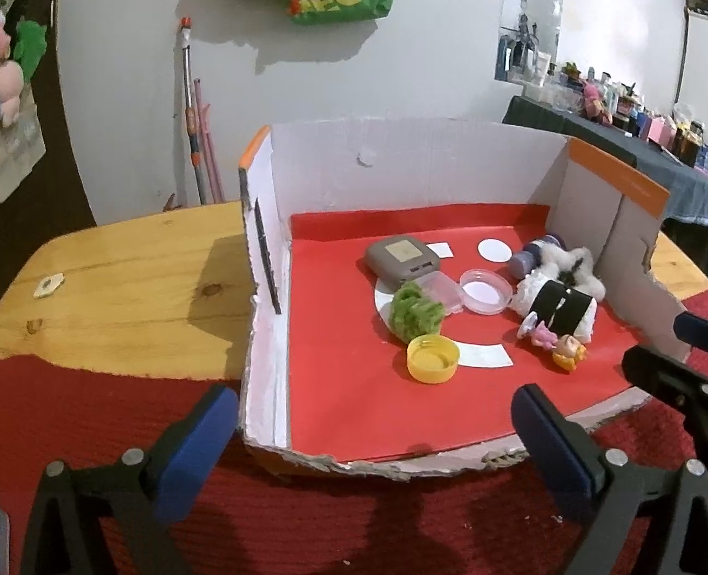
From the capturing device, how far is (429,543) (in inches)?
4.53

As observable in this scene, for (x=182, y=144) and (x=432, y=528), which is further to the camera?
(x=182, y=144)

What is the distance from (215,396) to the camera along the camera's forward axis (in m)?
0.10

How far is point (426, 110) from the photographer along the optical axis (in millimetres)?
1117

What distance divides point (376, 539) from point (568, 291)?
7.48 inches

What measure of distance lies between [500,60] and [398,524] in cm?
143.7

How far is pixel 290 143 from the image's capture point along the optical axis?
0.775ft

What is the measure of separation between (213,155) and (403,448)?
126.1 cm

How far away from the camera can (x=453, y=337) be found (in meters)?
0.21

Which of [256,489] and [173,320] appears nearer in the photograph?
[256,489]

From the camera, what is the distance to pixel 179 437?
0.246 feet

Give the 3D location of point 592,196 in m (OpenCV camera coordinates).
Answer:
(0.213, -0.084, 0.234)

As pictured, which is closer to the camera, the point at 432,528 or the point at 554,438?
the point at 554,438

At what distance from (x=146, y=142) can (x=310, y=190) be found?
3.907 ft

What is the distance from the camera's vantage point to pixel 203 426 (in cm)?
8.4

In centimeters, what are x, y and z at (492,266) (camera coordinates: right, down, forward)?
(11.8, -1.8, 26.6)

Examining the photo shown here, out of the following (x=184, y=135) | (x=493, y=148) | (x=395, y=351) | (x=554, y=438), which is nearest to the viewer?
(x=554, y=438)

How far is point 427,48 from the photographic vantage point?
95.0 centimetres

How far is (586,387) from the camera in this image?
16.2 centimetres

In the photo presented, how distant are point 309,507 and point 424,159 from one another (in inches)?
10.32

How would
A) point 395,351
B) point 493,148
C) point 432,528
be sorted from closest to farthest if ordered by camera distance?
point 432,528 < point 395,351 < point 493,148

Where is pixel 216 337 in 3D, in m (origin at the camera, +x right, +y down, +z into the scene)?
(-0.097, 0.035, 0.218)

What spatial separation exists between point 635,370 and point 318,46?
120.8cm
